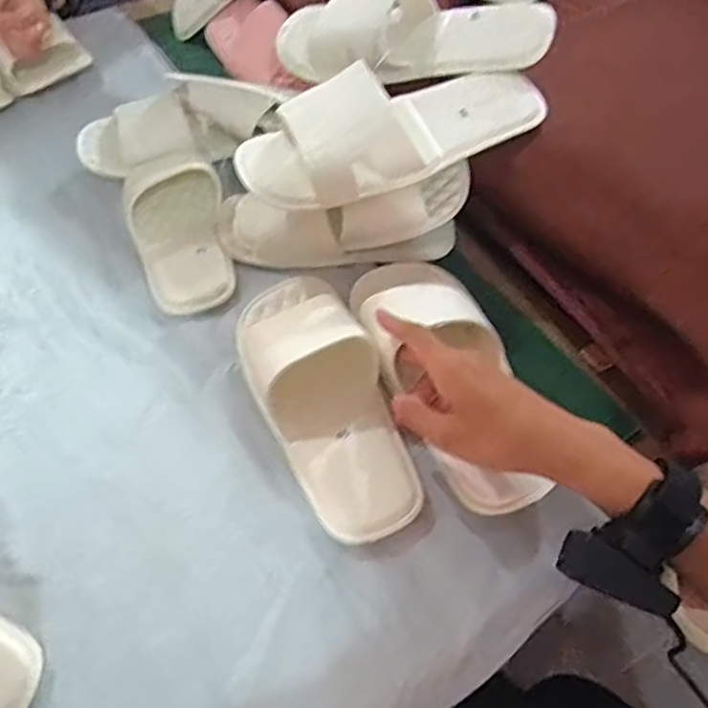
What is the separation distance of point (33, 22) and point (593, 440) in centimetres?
77.2

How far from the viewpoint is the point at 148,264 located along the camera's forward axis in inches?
25.25

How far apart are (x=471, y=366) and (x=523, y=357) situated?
190mm

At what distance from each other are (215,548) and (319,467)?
9.5 centimetres

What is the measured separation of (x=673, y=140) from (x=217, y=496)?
40.62 inches

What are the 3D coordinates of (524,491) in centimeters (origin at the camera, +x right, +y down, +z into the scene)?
(12.3, 9.9, 47.4)

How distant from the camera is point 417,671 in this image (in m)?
0.443

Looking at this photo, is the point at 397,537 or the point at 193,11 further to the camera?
the point at 193,11

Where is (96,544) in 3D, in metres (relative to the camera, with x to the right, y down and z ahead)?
(-0.189, 0.140, 0.484)

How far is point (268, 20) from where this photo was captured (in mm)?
787

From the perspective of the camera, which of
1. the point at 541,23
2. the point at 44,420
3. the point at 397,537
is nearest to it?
the point at 397,537

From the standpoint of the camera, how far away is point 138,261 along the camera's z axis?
25.42 inches

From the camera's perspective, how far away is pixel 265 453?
0.525 meters

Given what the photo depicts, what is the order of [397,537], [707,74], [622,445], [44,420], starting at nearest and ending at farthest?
[622,445] → [397,537] → [44,420] → [707,74]

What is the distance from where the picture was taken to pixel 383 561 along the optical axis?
0.470 meters

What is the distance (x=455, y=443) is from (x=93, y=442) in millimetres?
294

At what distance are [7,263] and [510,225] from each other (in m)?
0.495

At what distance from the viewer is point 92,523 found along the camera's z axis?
0.493 meters

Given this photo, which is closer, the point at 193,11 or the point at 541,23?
the point at 541,23

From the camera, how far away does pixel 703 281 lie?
512 millimetres

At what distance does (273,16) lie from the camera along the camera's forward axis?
2.579 ft

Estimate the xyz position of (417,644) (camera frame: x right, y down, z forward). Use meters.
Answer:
(0.043, 0.198, 0.448)
